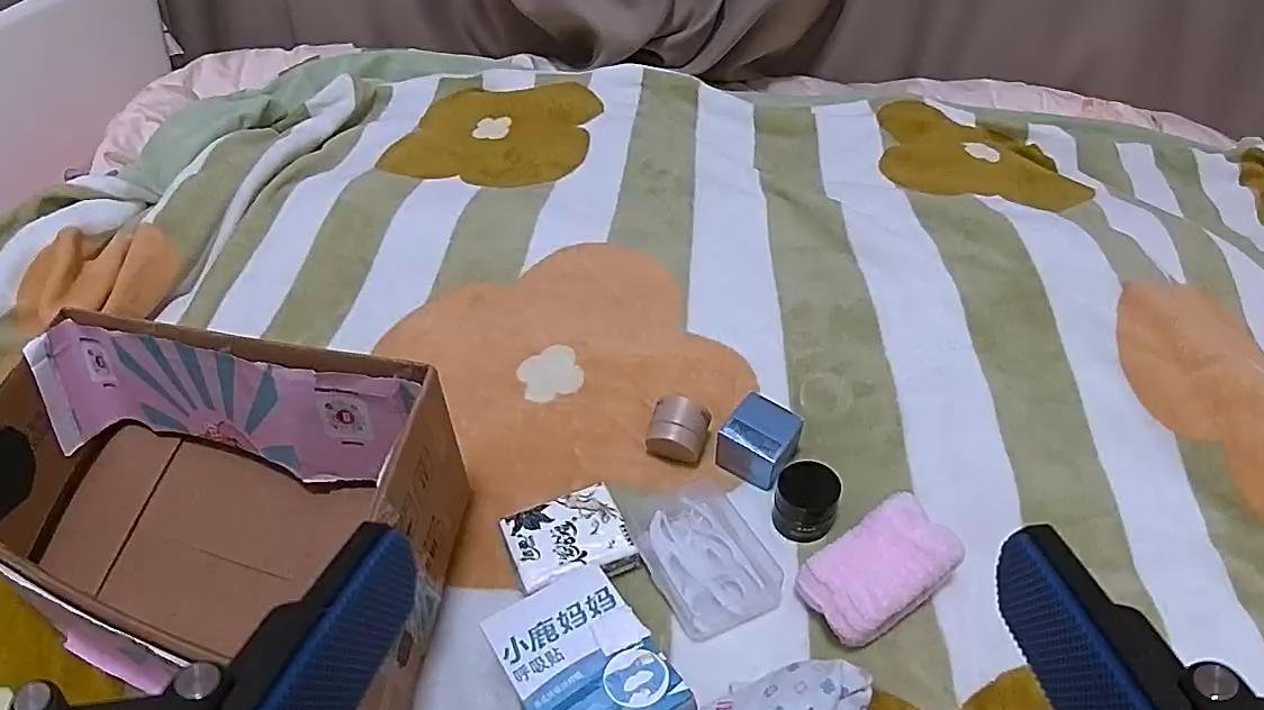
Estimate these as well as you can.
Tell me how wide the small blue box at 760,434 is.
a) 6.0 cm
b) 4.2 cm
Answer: b
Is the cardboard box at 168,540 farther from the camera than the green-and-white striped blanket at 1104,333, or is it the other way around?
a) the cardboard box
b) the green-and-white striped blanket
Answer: b
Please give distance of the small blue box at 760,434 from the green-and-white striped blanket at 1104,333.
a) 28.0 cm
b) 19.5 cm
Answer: a
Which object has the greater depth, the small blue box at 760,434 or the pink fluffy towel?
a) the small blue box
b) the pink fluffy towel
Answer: a
